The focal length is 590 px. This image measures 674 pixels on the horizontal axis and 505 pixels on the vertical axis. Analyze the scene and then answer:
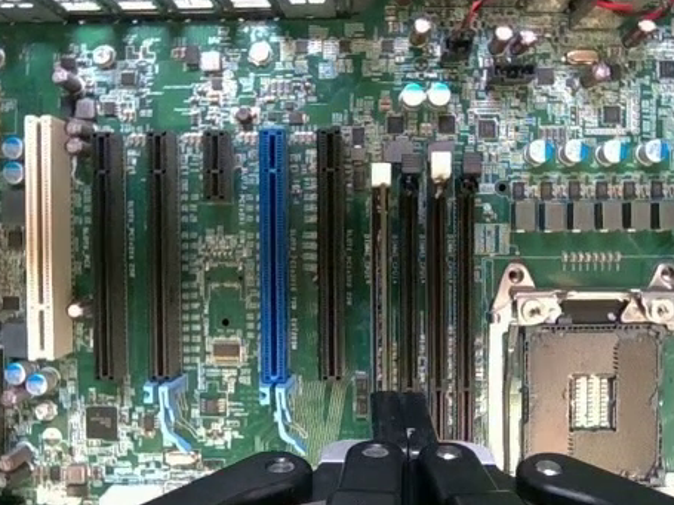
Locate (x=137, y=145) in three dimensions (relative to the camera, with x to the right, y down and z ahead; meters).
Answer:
(-0.074, -0.040, 0.218)

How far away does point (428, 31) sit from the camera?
20.5 cm

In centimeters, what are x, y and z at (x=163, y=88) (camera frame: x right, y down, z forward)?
(-6.4, -6.1, 21.8)

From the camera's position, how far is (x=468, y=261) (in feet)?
0.684

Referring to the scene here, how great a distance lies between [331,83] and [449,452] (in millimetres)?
145

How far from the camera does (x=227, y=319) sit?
218 mm

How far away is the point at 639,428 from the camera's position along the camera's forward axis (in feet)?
0.694

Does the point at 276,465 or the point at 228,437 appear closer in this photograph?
the point at 276,465

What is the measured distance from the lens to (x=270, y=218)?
207 millimetres

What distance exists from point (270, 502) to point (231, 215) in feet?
0.443

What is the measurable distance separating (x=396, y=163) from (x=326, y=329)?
64 mm

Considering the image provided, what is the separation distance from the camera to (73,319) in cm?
22.0

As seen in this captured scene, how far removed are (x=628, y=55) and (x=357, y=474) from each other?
0.187 metres

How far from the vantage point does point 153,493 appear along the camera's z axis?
21.7 cm

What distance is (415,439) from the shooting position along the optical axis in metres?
0.127

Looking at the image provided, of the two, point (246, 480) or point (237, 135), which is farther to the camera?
point (237, 135)

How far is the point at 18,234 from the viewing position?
0.218m

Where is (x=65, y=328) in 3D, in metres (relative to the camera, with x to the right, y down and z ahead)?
(-0.098, 0.027, 0.214)

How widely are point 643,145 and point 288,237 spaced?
13.2cm
